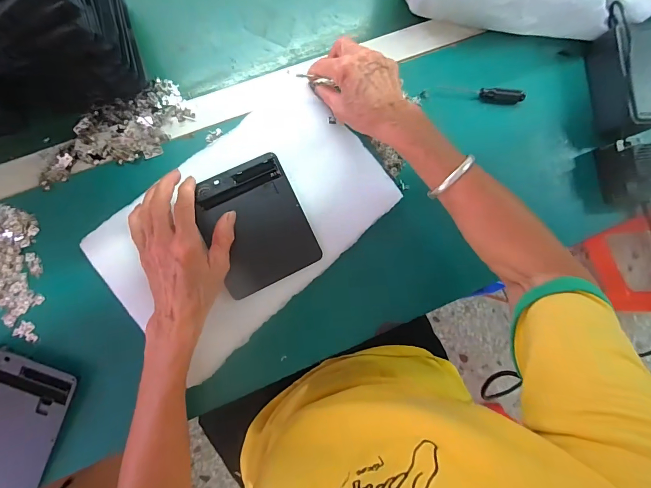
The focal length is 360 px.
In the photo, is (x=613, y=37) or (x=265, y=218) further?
(x=613, y=37)

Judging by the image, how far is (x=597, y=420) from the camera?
0.777 ft

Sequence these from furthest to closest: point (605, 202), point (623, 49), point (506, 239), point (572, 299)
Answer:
1. point (605, 202)
2. point (623, 49)
3. point (506, 239)
4. point (572, 299)

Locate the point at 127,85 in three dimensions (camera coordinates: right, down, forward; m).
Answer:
(-0.222, -0.178, 0.388)

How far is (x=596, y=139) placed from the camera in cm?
47.3

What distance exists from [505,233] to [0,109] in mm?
518

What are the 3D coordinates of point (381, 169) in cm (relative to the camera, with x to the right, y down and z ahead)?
(6.6, -9.0, 43.5)

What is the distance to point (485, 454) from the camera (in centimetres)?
25.9

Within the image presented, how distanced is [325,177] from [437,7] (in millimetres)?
254

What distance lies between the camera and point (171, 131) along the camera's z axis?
1.337 ft

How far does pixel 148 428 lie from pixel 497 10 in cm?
58.9

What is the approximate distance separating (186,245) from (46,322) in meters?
0.20

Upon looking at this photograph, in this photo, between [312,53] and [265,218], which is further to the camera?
[312,53]

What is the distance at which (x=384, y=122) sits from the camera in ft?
1.18

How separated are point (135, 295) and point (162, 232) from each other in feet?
0.32

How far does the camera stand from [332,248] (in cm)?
41.4

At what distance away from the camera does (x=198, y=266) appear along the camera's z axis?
332mm

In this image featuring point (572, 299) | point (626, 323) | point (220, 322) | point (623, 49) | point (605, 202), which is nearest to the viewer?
point (572, 299)

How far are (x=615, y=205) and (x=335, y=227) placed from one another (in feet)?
1.22

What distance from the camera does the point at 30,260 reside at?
0.37 meters

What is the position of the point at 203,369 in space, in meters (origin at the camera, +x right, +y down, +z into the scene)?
(-0.132, 0.134, 0.385)

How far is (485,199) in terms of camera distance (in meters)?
0.35

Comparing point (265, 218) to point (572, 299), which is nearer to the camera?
point (572, 299)
